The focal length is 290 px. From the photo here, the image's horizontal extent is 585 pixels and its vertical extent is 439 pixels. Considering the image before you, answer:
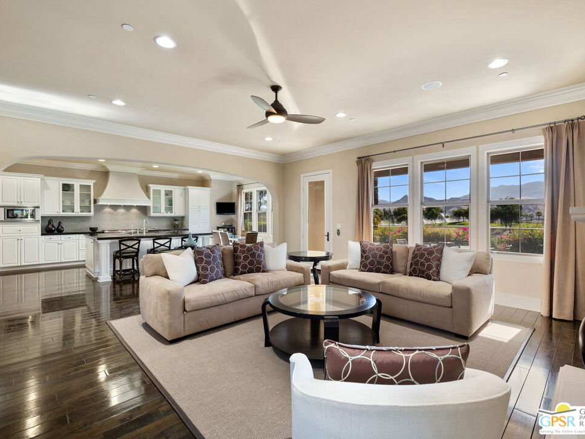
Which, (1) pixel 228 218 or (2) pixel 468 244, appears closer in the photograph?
(2) pixel 468 244

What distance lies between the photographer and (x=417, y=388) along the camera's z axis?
2.70 ft

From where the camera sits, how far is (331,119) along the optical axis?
15.1 ft

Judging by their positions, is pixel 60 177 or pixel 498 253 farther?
pixel 60 177

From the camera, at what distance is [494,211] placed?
4.14 metres

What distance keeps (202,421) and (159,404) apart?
403mm

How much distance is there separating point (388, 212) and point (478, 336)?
276cm

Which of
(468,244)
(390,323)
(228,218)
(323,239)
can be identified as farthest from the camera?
(228,218)

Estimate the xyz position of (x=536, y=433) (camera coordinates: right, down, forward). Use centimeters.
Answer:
(149, 131, 169)

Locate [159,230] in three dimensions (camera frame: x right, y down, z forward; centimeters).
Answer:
(-415, 35, 913)

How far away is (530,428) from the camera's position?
1.74m

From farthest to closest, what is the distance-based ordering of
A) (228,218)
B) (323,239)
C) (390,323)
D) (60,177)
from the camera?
(228,218), (60,177), (323,239), (390,323)

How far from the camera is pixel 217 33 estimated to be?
2489mm

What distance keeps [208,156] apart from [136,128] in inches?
55.5

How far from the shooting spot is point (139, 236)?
6.45 metres

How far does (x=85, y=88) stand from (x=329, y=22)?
10.1 ft

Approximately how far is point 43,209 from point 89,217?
1.08 m

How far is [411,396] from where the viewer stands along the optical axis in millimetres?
797

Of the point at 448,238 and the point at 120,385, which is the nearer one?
the point at 120,385

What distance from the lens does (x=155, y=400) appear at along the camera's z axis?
2.11 m

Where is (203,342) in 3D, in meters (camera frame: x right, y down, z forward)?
(-0.93, 1.29, 3.05)

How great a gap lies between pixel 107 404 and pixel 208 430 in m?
0.83

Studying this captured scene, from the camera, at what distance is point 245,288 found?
11.7ft
